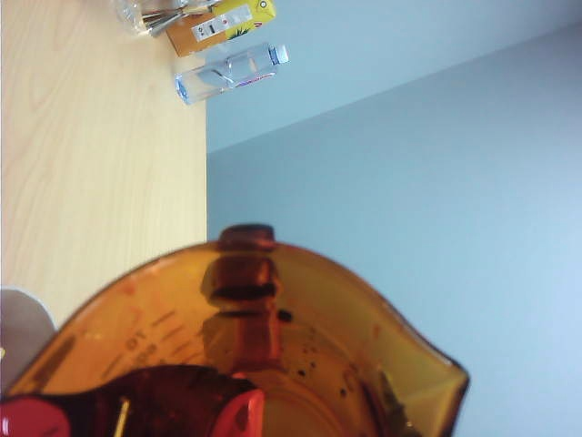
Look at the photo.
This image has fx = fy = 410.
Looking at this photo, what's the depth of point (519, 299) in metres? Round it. 1.6
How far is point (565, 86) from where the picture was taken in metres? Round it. 2.1
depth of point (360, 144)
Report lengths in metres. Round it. 2.3
